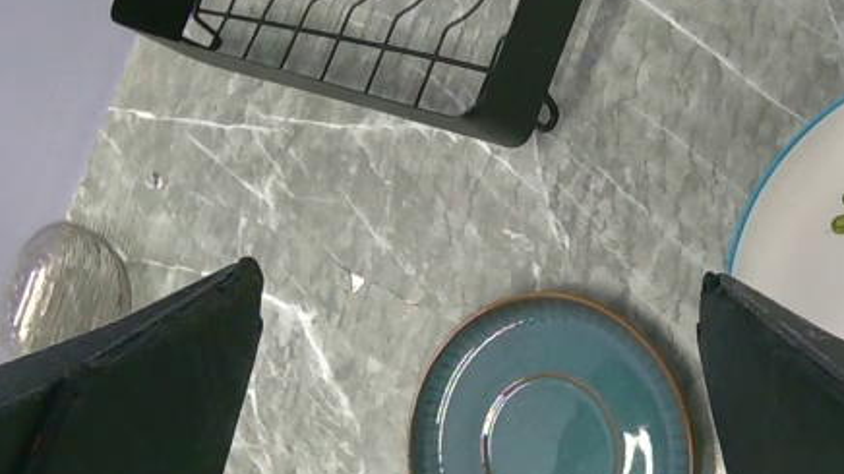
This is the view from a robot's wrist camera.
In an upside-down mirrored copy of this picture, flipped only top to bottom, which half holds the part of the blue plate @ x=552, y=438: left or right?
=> right
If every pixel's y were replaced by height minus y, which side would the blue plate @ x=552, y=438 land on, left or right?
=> right
